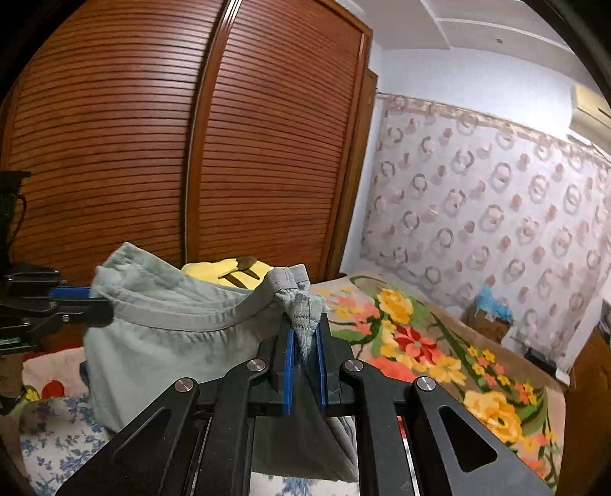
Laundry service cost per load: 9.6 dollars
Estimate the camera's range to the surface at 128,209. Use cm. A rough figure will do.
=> The depth is 62 cm.
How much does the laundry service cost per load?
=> 9.6 dollars
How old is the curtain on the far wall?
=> Can't tell from the photo
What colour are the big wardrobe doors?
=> Reddish brown
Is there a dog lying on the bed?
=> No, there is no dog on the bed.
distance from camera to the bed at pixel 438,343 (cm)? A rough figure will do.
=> Around 71 cm.
